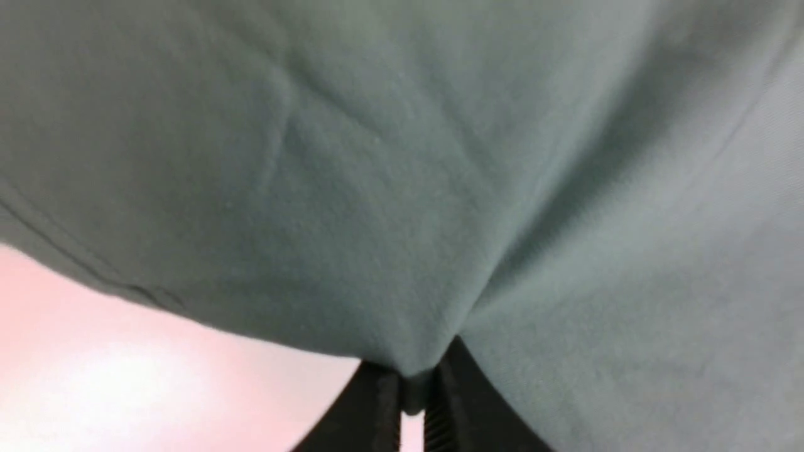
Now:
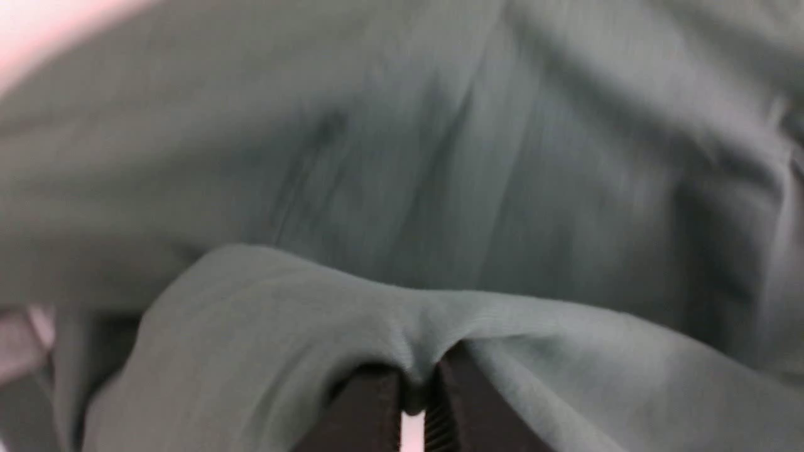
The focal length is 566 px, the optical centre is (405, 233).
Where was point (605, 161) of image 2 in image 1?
out of view
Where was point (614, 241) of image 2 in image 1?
out of view
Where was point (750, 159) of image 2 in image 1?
out of view
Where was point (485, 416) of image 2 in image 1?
on the gripper
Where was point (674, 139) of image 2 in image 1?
out of view
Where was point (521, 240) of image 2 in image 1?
out of view
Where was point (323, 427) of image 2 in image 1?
on the gripper
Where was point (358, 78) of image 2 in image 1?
out of view
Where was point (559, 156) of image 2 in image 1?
out of view
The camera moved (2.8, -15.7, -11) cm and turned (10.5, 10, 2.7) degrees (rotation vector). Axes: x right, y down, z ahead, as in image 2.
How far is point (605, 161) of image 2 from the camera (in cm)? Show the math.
Same point in image 1: out of view, so can't triangulate
Estimated depth ≈ 28.4 cm
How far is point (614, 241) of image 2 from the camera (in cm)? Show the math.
Same point in image 1: out of view, so can't triangulate
Estimated depth ≈ 28.7 cm
